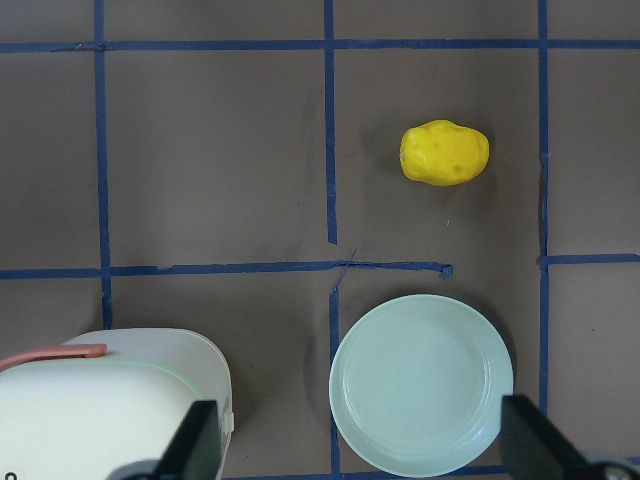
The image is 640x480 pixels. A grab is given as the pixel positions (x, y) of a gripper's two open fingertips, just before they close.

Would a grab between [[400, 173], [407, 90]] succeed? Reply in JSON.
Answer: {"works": false, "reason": "slips"}

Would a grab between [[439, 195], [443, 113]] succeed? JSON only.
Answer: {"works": true}

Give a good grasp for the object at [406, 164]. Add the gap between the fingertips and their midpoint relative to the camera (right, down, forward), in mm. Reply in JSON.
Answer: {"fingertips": [[439, 195], [442, 112]], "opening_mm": 86, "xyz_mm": [120, -86, 480]}

